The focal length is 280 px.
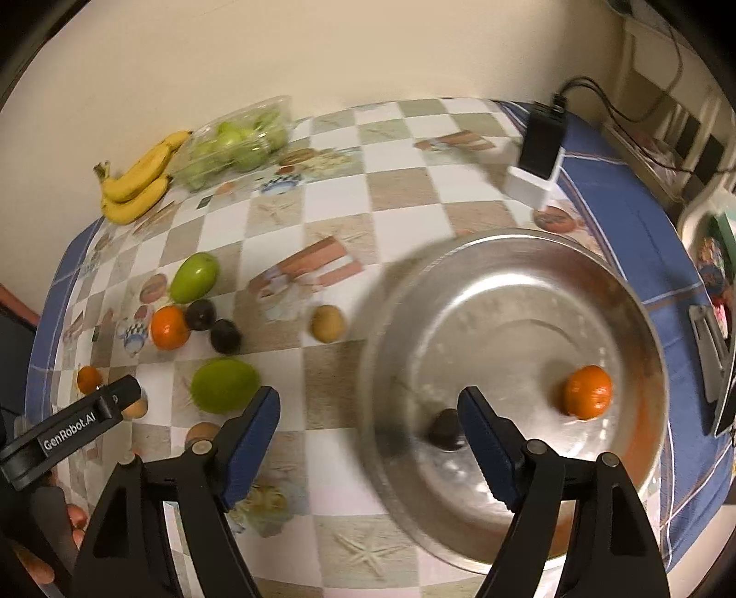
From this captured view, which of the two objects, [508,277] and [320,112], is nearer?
[508,277]

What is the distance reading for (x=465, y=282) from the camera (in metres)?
0.195

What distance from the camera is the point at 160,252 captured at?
28.3cm

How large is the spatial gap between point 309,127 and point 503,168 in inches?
10.94

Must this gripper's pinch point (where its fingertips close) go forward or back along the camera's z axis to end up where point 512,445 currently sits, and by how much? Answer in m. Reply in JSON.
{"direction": "back", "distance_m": 0.059}

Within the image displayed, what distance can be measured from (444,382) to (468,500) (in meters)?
0.083

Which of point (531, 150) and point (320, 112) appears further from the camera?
point (320, 112)

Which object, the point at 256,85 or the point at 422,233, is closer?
the point at 422,233

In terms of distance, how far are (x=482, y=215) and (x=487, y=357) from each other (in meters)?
0.133

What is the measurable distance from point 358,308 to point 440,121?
294mm

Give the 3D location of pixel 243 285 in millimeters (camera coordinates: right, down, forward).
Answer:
(-112, -27, 237)

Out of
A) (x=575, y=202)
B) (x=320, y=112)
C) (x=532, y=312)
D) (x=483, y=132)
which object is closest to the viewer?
(x=532, y=312)

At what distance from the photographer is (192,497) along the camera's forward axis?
5.0 centimetres

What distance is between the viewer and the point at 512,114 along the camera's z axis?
0.989 ft

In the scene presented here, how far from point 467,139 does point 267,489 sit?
41.1 centimetres

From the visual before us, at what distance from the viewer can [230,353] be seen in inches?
8.20

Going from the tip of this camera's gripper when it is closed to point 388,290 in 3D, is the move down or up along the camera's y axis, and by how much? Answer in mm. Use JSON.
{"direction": "up", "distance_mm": 56}

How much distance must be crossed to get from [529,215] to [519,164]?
1.97 inches

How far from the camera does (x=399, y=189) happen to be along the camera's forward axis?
25.8cm

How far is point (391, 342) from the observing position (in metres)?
0.171

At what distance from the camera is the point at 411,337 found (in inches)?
7.24

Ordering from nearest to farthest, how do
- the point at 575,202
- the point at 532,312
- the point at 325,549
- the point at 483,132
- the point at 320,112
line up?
the point at 325,549, the point at 532,312, the point at 575,202, the point at 483,132, the point at 320,112

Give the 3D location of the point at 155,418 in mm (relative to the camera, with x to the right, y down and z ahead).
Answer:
(-197, 96, 195)

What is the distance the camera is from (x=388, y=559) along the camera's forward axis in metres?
0.132

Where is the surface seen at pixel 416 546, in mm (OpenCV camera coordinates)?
(32, 148, 134)

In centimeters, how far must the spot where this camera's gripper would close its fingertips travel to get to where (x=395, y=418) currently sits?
4.6

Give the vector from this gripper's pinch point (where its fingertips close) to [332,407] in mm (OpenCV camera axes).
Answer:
(-24, 25, 54)
